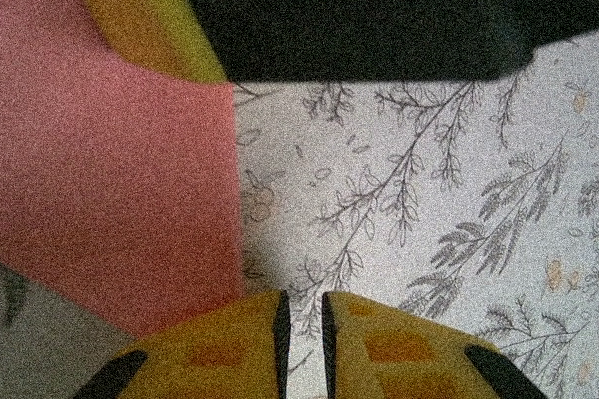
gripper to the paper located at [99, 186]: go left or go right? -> left
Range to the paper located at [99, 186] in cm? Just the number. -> 7.8
